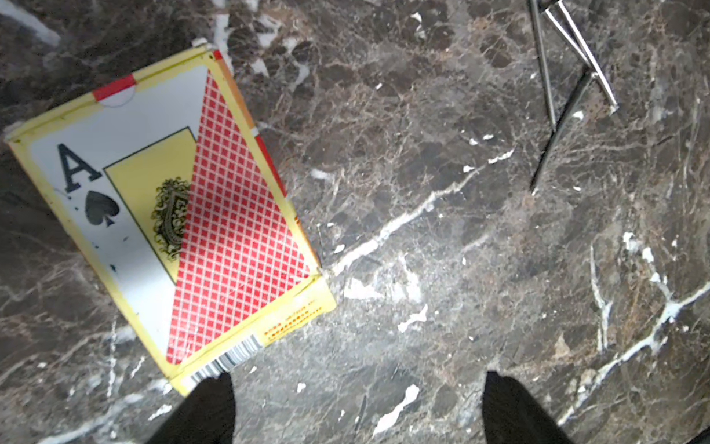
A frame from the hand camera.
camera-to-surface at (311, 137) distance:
6.5in
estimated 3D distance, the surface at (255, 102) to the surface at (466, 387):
7.1in
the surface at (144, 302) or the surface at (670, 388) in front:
the surface at (144, 302)
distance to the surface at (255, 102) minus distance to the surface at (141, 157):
1.0in
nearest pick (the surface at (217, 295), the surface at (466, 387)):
the surface at (217, 295)
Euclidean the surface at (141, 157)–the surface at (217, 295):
2.1in
